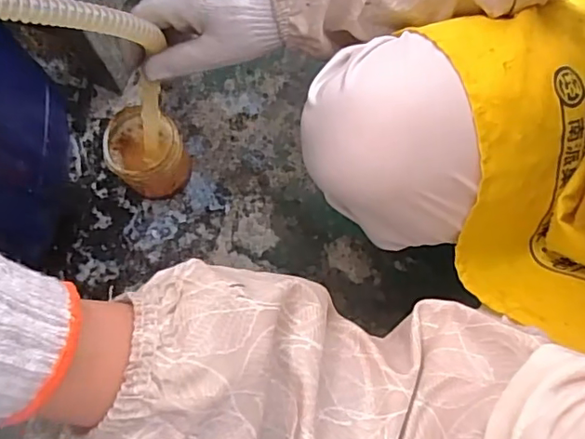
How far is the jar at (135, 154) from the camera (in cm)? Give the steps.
Edge pixels: (138, 106), (139, 194)
Real span: about 10.5 cm
Span in the image = sqrt((139 - 138)^2 + (194 - 106)^2) = 88 px
Focal length: about 550 px
Depth = focal length * real span / span in the image = 550 * 10.5 / 88 = 65.6 cm
